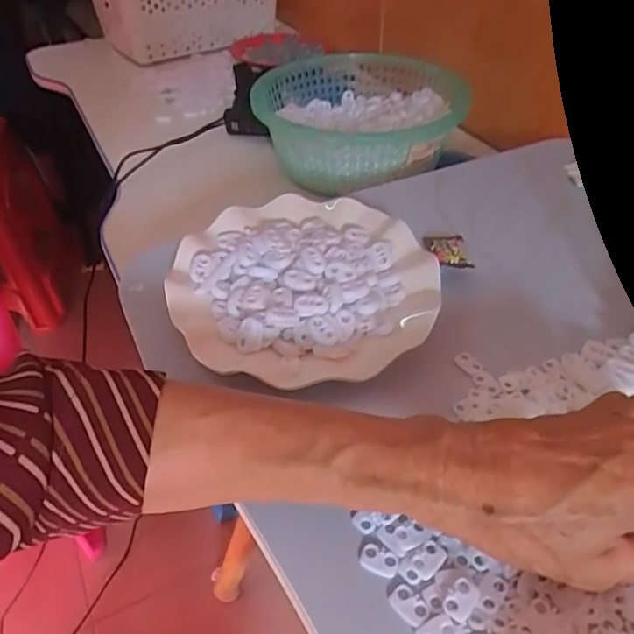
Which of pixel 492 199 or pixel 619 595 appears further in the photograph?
pixel 492 199

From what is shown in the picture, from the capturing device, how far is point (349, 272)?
0.382 meters

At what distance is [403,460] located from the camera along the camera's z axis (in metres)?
0.237

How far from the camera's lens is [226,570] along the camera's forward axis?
0.840 m

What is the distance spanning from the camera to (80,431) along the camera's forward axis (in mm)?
257

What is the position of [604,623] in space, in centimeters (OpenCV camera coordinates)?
(12.8, 13.7, 25.3)

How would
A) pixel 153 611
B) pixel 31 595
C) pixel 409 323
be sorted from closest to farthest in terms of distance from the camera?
pixel 409 323 → pixel 31 595 → pixel 153 611

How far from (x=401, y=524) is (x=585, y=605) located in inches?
3.41

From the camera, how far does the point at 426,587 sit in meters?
0.265

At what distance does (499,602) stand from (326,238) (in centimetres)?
24.8

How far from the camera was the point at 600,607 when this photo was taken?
0.256 meters

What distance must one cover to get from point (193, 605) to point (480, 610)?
2.650 feet

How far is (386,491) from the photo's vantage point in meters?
0.234

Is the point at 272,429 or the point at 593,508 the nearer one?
the point at 593,508

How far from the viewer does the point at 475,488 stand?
225 mm

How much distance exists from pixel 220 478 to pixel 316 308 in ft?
0.438

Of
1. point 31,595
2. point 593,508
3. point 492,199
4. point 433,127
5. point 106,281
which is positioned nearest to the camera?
point 593,508

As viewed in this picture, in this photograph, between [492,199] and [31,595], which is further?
[31,595]

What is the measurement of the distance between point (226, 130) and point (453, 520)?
609 millimetres

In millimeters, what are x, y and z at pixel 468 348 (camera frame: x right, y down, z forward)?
(99, 21, 369)

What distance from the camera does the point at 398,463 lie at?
237mm

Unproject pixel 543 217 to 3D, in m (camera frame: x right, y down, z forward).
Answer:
(0.193, -0.085, 0.484)

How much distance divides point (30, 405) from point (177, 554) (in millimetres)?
845
